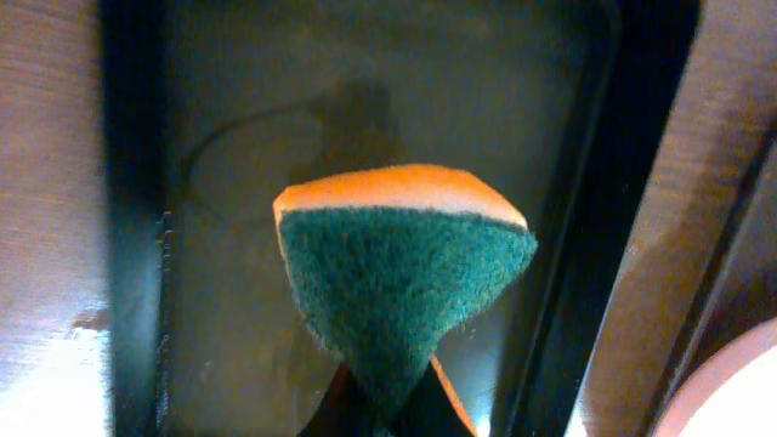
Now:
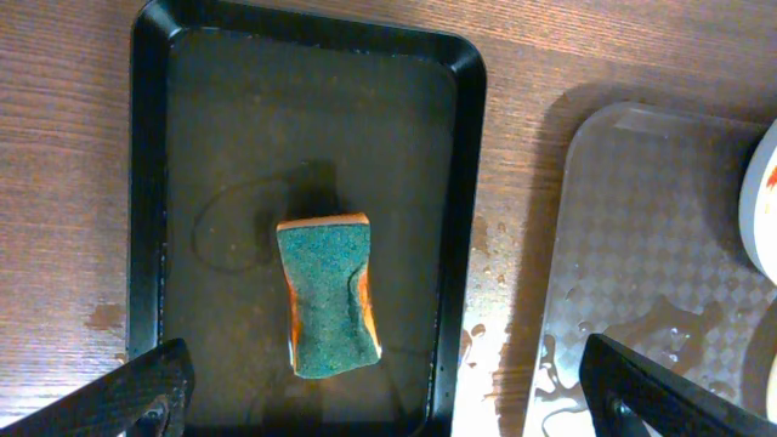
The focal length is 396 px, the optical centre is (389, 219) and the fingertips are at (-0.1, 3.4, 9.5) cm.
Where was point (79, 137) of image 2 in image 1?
[49, 72]
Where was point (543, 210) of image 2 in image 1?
[703, 225]
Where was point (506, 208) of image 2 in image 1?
[651, 218]
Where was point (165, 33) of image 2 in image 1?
out of view
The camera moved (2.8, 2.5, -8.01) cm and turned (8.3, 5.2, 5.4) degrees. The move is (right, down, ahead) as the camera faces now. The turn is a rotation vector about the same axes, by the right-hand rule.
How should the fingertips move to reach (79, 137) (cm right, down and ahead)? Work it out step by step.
Same point in image 1: (49, 72)
Lens distortion: small
Without the rotation = (49, 72) rotated by (-8.3, -5.2, -5.4) degrees = (-14, 160)
Disparity in x = -14 − 79 = -93 px
Pixels from centre = -14 − 389 = -403 px
Depth = (focal length × move right − pixels from centre × move ahead) / disparity = (396 × 2.8 − (-403) × (-8.01)) / (-93) = (1108.8 − 3228.03) / (-93) = -2119.23 / (-93) = 22.8 cm
Right of the camera ≈ -18.1 cm
Down from the camera ≈ -4.8 cm
From the fingertips = (right, down, depth) − fingertips = (-18.1, -4.8, 22.8) − (-0.1, 3.4, 9.5) = (-18.0, -8.2, 13.3) cm
Between the fingers? no
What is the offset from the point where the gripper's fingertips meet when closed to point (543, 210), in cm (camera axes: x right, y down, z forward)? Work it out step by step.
Same point in image 1: (703, 225)
Lens distortion: small
Without the rotation = (703, 225) rotated by (-8.3, -5.2, -5.4) degrees = (652, 254)
Disparity in x = 652 − 543 = 109 px
Pixels from centre = 652 − 389 = 263 px
Depth = (focal length × move right − pixels from centre × move ahead) / disparity = (396 × 2.8 − 263 × (-8.01)) / 109 = (1108.8 − (-2106.63)) / 109 = 3215.43 / 109 = 29.5 cm
Right of the camera = (x − centre x) × depth / focal length = (543 − 389) × 29.5 / 396 = 11.5 cm
Down from the camera = (y − centre y) × depth / focal length = (210 − 219) × 29.5 / 396 = -0.7 cm
From the fingertips = (right, down, depth) − fingertips = (11.5, -0.7, 29.5) − (-0.1, 3.4, 9.5) = (11.6, -4.1, 20.0) cm
Between the fingers? no
